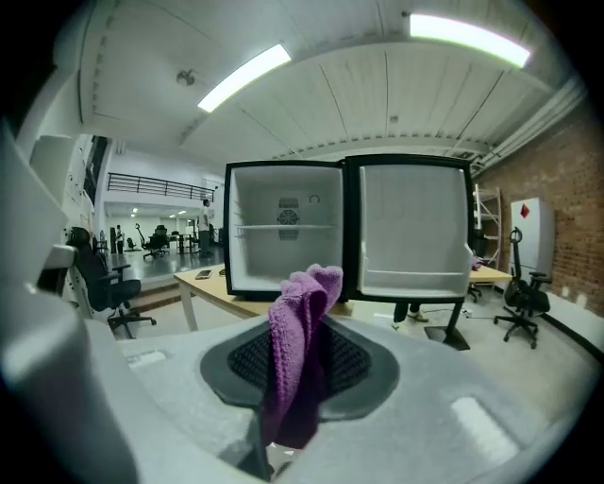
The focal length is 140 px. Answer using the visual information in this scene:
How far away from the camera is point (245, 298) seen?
0.487 meters

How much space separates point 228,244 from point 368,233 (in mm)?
430

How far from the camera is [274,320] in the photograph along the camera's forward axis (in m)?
0.072

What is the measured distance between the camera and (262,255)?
645 mm

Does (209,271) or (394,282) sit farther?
(209,271)

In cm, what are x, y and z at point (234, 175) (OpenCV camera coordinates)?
(-23.3, -22.7, 42.9)

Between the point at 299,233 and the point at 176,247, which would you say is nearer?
the point at 299,233

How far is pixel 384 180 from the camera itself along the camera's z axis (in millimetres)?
358

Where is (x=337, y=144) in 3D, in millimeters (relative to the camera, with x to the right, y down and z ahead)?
(694, -2023, 2553)

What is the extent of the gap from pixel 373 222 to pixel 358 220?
0.141 ft

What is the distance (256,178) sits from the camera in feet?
1.618

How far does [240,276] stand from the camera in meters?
0.498

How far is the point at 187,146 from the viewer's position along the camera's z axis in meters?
2.101

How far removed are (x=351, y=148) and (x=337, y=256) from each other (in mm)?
2881

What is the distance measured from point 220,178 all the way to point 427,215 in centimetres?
455.8

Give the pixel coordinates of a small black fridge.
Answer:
(288,232)

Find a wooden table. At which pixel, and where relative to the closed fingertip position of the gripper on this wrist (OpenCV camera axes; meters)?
[237, 302], offset (-0.229, 0.158, 0.354)

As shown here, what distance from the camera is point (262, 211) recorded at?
2.078 feet

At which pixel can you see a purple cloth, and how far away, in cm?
(300, 332), 7.5 cm

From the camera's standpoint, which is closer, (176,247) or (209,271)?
(209,271)
